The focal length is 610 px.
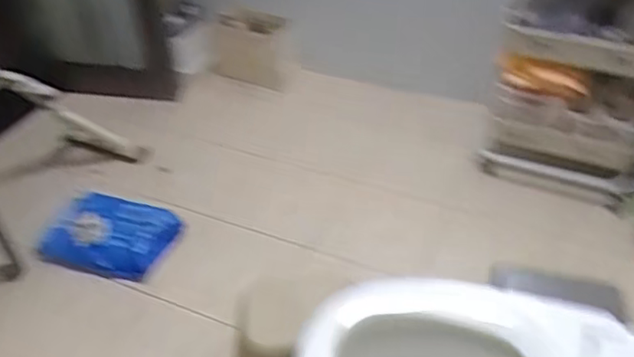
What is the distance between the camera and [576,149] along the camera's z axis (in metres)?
1.707

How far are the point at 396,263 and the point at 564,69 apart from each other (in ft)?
2.237

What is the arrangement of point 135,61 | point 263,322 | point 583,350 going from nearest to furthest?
point 583,350
point 263,322
point 135,61

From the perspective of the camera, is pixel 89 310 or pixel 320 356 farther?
pixel 89 310

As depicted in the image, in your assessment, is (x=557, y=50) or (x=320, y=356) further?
(x=557, y=50)

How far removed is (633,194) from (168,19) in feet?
6.080

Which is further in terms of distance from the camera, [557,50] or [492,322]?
[557,50]

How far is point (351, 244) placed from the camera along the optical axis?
1712 millimetres

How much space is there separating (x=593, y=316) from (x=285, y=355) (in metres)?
0.565

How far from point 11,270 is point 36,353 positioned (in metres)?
0.277

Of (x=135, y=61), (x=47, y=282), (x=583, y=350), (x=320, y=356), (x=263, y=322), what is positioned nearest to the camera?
(x=583, y=350)

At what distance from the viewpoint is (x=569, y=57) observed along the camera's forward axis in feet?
5.183

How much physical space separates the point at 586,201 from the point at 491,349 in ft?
3.141

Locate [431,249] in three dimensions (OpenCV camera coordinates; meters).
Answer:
(0.321, 0.199, 1.699)

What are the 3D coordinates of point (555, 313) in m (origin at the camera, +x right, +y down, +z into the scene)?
(0.379, 0.215, 0.962)

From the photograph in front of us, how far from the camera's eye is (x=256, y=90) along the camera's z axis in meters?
2.396

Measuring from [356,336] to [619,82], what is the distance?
40.18 inches

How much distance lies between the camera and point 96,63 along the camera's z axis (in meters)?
2.557

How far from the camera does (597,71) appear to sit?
1568 millimetres

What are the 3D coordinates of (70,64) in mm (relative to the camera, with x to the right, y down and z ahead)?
(-1063, -491, 2612)

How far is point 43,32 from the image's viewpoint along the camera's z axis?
8.333 feet

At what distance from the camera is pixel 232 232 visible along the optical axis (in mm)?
1821

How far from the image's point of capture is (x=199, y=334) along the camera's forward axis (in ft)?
5.084
